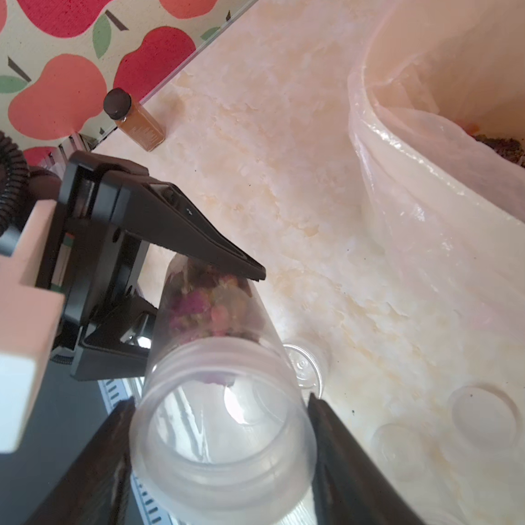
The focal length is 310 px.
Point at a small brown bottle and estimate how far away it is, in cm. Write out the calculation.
Location: (123, 109)
Edge pixels: (107, 94), (158, 144)
Size in pixels = sqrt((158 - 107)^2 + (144 - 94)^2) = 71 px
Physical size ≈ 10.9 cm
Depth = focal length * physical size / size in pixels = 310 * 10.9 / 71 = 47.6 cm
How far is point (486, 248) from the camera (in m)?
0.154
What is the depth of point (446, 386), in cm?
34.0
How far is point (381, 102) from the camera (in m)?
0.163
